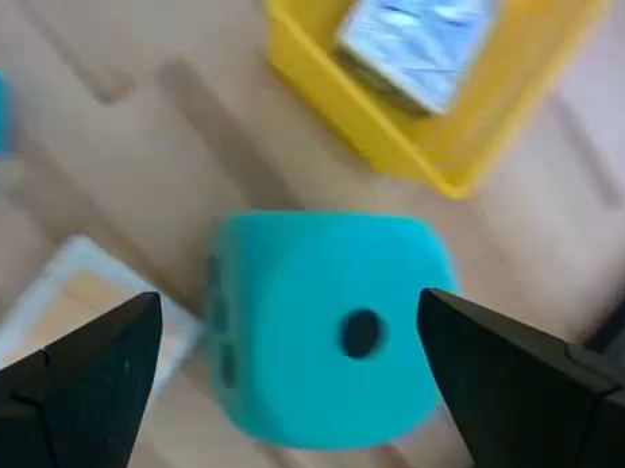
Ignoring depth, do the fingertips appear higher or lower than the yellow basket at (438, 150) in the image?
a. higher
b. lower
b.
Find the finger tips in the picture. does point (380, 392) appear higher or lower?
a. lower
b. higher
a.
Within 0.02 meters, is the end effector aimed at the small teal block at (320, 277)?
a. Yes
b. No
a.
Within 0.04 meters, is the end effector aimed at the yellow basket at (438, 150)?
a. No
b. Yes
a.
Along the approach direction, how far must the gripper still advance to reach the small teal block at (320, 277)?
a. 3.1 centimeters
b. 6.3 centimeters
a.
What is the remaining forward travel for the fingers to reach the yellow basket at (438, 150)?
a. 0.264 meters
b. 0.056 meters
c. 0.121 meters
c.
